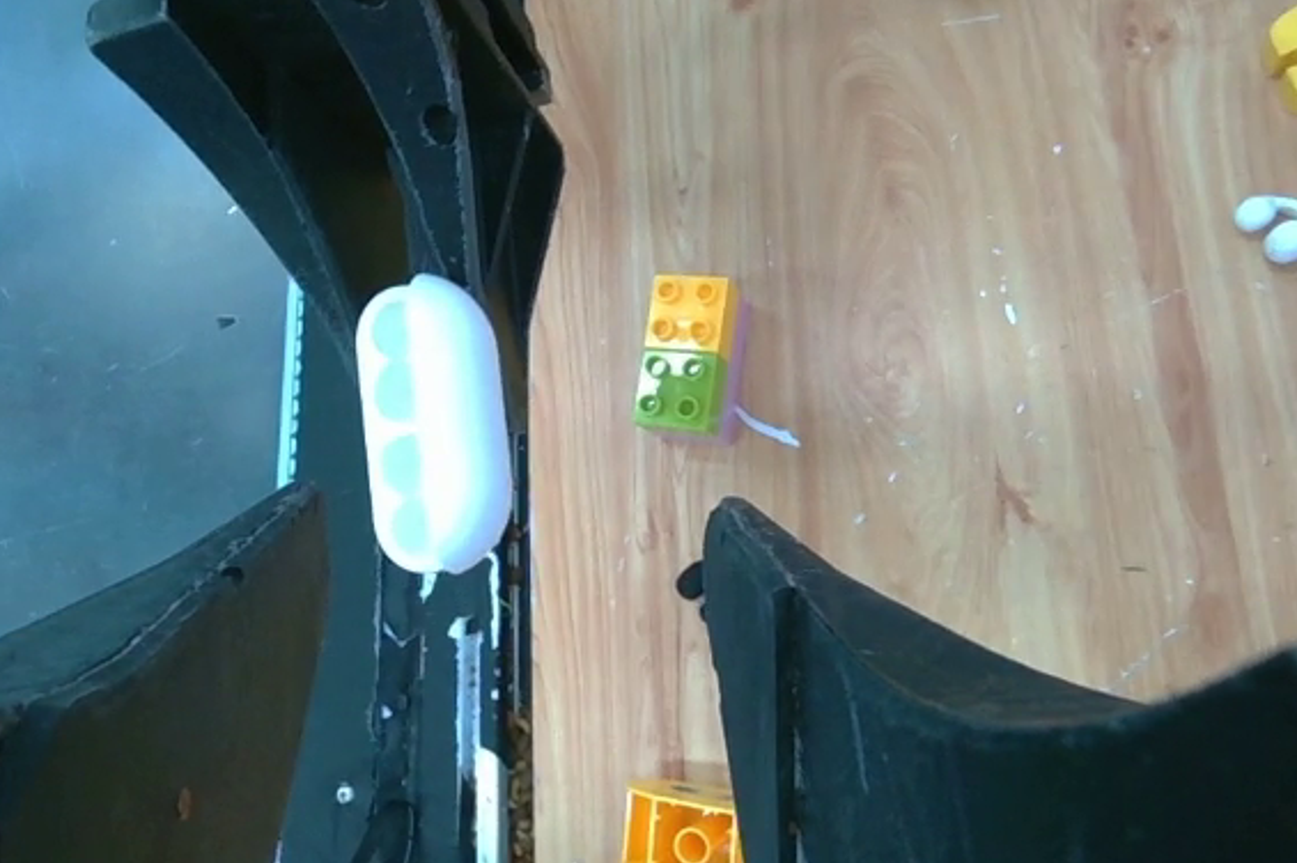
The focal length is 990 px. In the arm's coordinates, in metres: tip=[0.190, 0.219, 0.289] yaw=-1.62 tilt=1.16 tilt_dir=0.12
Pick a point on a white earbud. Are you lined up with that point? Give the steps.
White earbud: at (1295, 237)
Where the gripper would land, going straight down: (792, 593)
Gap right in the picture: about 0.186 m
Gap up in the picture: about 0.117 m
Picture right, in the arm's axes = (cos(yaw), sin(yaw)) = (cos(-1.62), sin(-1.62)) = (-0.049, -0.999)
Picture up, in the arm's axes = (-sin(yaw), cos(yaw)) = (0.999, -0.049)
Move = gap right * picture right + gap up * picture up = 0.186 * (-0.049, -0.999) + 0.117 * (0.999, -0.049) = (0.108, -0.192) m
New position = tip + move = (0.190, 0.219) + (0.108, -0.192) = (0.298, 0.027) m
Length of the move = sqrt(0.108^2 + (-0.192)^2) = 0.220 m
Lined up (within 0.02 m)? 0.220 >= 0.02, so no
